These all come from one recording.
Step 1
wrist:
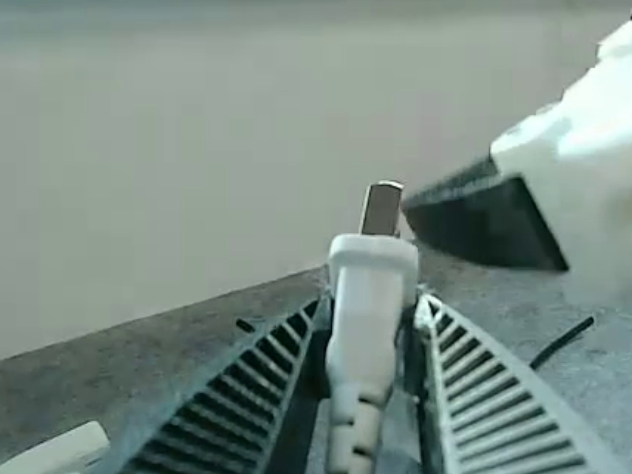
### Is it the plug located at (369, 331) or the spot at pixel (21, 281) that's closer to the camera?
the plug located at (369, 331)

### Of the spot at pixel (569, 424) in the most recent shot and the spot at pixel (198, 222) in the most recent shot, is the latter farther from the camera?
yes

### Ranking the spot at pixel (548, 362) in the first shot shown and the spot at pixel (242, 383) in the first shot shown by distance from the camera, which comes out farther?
the spot at pixel (548, 362) in the first shot shown

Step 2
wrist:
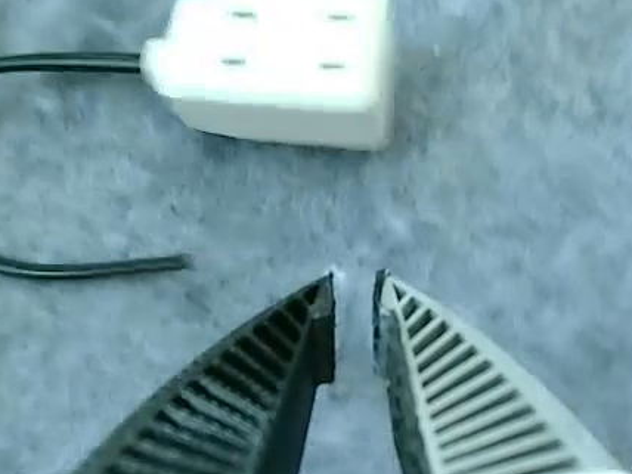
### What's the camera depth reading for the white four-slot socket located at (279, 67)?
0.143 m

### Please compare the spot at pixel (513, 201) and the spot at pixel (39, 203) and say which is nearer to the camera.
the spot at pixel (513, 201)

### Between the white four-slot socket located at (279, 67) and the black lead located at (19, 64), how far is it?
0.075 m

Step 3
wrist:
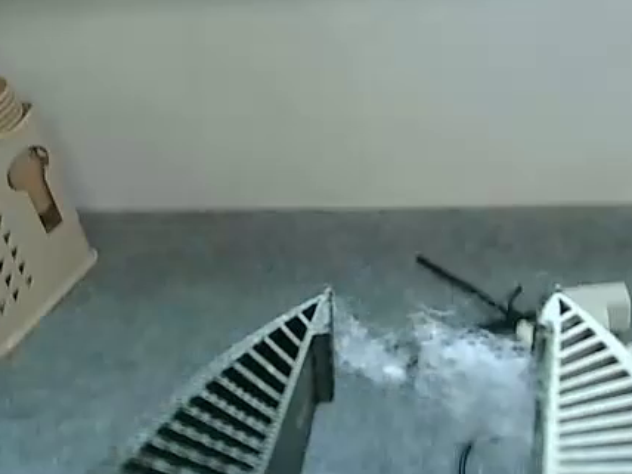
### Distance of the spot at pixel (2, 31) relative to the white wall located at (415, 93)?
0.383 m

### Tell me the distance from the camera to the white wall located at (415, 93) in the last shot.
0.572 m

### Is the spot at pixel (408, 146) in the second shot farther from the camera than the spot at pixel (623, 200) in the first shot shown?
yes

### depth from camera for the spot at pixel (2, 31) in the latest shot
0.630 m

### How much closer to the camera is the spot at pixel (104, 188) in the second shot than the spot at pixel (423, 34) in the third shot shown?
0.365 m

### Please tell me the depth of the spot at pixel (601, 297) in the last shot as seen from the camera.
0.462 m

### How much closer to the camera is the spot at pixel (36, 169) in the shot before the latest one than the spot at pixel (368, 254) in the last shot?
0.412 m

